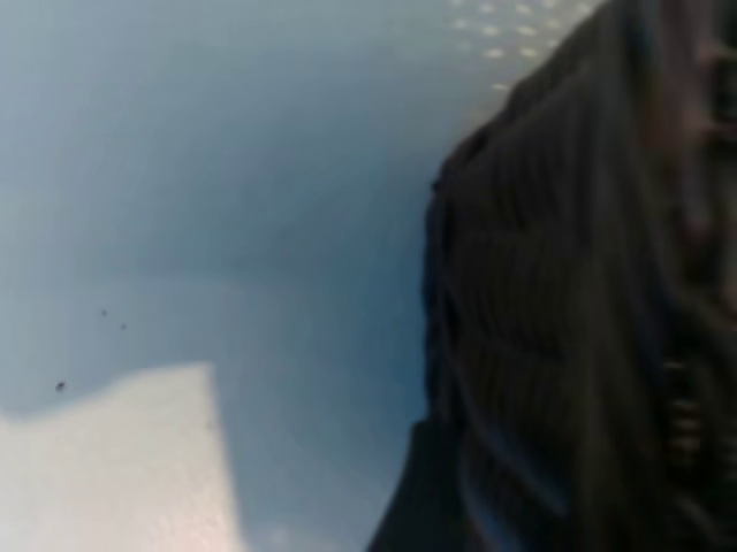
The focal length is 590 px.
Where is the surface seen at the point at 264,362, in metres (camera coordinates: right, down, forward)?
(-0.024, 0.022, 0.126)

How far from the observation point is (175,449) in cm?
12.0

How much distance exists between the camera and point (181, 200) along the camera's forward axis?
113mm

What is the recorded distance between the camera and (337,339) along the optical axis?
0.132m

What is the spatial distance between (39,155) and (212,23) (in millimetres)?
38

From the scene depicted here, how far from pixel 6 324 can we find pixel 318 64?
0.074 meters

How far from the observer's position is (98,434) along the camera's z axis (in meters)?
0.113

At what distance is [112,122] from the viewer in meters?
0.105

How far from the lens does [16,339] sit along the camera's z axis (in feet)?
0.345

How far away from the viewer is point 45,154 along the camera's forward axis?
0.102 metres

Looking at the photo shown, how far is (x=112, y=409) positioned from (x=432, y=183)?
0.081 meters

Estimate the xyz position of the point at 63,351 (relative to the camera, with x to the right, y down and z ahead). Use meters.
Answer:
(-0.057, 0.016, 0.109)

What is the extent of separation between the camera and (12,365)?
0.346 ft

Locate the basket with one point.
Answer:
(576, 344)

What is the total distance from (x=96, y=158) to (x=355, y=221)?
52 mm
